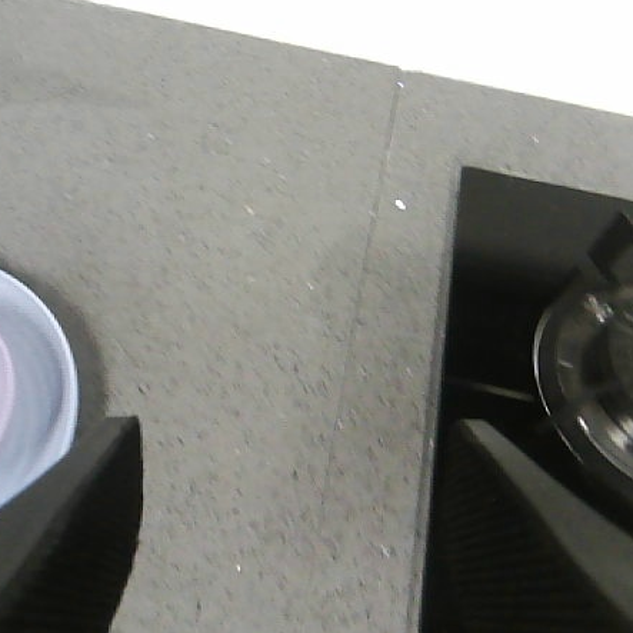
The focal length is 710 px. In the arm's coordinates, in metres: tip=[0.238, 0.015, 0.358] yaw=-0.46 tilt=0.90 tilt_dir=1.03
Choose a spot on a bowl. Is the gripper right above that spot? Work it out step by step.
Bowl: pixel (36, 437)
Where the gripper would land: (227, 631)
Offset right in the image: about -0.112 m
Offset up in the image: about 0.094 m
Image right, in the arm's axes = (cos(yaw), sin(yaw)) = (cos(-0.46), sin(-0.46)) = (0.896, -0.444)
Image up, in the arm's axes = (-sin(yaw), cos(yaw)) = (0.444, 0.896)
Move = offset right * image right + offset up * image up = -0.112 * (0.896, -0.444) + 0.094 * (0.444, 0.896) = (-0.059, 0.134) m
New position = tip + move = (0.238, 0.015) + (-0.059, 0.134) = (0.179, 0.149) m
Distance to move = sqrt((-0.059)^2 + 0.134^2) = 0.146 m
Lined up (within 0.02 m)? 0.146 >= 0.02, so no
